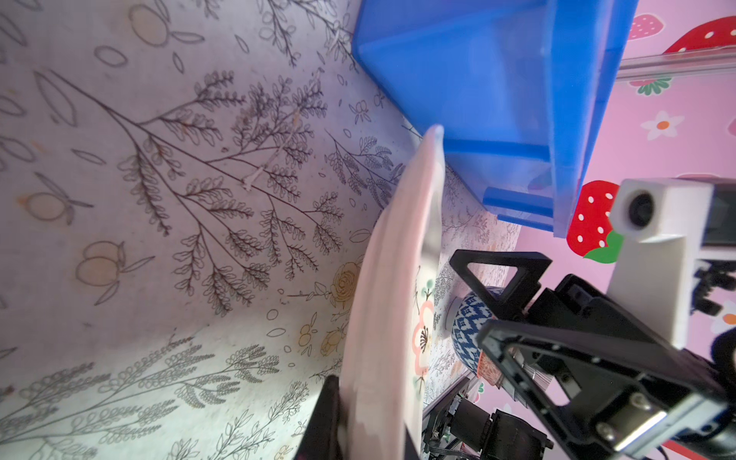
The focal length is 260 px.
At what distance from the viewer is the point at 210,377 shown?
0.379ft

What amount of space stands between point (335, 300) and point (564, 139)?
14.4cm

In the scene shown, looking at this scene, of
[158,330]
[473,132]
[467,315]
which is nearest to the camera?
[158,330]

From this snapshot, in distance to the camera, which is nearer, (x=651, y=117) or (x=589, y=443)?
(x=589, y=443)

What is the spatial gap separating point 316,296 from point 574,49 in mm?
144

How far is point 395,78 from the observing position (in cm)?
13.3

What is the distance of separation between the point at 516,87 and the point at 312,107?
87mm

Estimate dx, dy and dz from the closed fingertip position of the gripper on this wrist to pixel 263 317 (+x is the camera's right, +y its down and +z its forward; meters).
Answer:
(-0.046, -0.015, 0.035)

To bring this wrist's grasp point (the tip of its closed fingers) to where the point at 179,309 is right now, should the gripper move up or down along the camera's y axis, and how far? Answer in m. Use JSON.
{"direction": "up", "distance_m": 0.026}

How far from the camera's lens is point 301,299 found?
0.480 feet

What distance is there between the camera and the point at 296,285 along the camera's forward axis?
0.462 ft

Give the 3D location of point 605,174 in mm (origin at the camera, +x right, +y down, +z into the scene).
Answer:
(607, -153, 628)

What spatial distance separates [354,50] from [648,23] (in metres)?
0.78

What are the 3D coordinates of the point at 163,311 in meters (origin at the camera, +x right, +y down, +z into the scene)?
(-0.072, 0.024, 0.095)

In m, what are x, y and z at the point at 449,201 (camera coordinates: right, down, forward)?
(0.097, -0.038, 0.271)

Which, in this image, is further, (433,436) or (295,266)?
(433,436)

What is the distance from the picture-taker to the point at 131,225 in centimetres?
8.3

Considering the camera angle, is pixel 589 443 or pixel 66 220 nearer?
pixel 66 220

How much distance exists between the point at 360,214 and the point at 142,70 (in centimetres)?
11.6

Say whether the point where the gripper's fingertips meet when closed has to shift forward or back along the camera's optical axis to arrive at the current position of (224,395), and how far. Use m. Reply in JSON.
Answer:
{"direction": "forward", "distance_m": 0.029}

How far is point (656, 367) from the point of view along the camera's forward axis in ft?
0.37

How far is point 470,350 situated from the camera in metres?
0.32

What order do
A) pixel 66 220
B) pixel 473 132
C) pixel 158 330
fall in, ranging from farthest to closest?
pixel 473 132
pixel 158 330
pixel 66 220

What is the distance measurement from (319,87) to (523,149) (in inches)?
4.57

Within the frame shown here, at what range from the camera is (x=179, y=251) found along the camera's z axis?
95 mm

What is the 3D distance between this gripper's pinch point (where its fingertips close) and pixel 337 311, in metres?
0.08

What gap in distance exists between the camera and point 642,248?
157 millimetres
